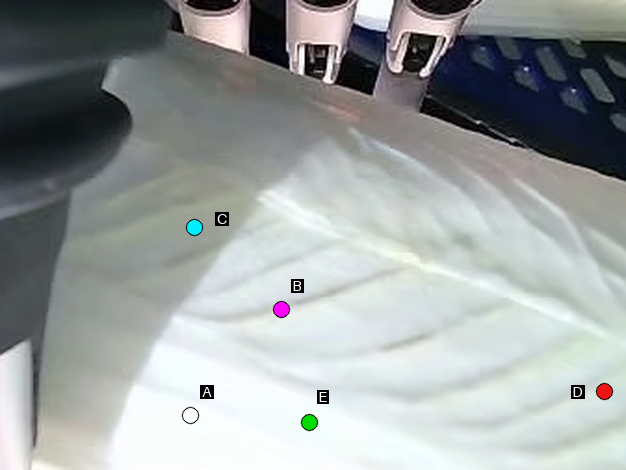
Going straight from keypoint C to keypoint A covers 29 mm.
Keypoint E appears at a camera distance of 86 mm.
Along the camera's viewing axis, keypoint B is 85 mm out.
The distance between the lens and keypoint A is 85 mm.
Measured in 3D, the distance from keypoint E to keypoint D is 45 mm.
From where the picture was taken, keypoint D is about 91 mm away.
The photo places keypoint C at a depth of 89 mm.
